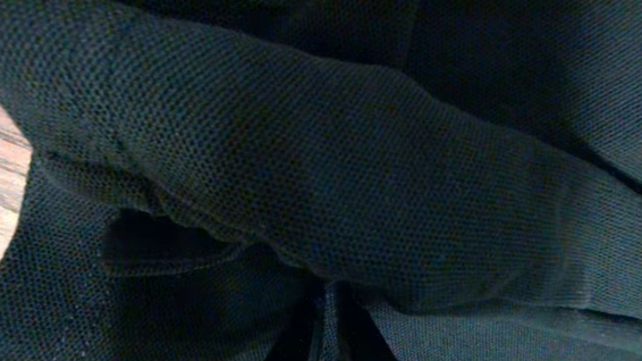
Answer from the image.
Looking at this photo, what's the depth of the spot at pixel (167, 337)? 3.2 inches
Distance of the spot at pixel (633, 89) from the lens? 3.5 inches
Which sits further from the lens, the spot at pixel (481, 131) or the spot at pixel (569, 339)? The spot at pixel (569, 339)
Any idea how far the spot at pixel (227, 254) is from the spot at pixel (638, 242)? 4.1 inches
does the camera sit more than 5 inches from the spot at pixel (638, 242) Nope
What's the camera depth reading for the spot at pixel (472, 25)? 3.4 inches
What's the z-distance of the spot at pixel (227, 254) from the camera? 3.1 inches
